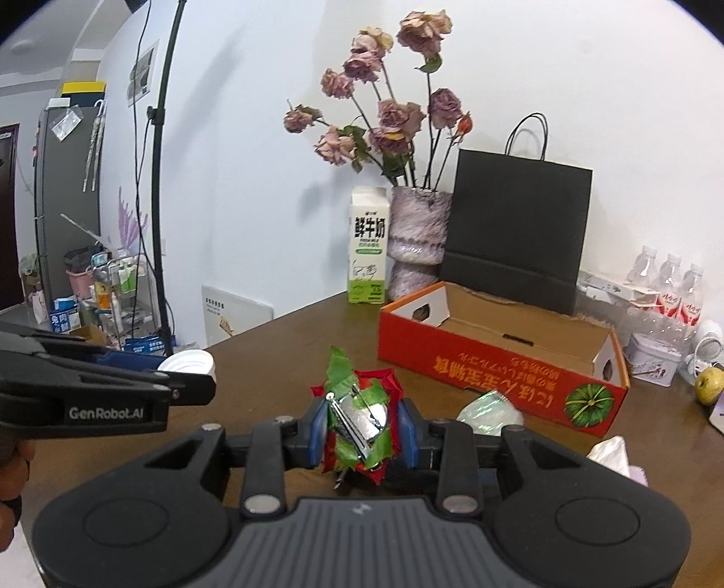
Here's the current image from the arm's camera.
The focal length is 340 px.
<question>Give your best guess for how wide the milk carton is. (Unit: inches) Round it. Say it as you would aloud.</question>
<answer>Three inches.</answer>
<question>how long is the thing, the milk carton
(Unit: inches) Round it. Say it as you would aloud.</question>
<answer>Nine inches.</answer>
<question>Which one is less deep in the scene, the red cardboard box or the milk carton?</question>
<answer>The red cardboard box.</answer>
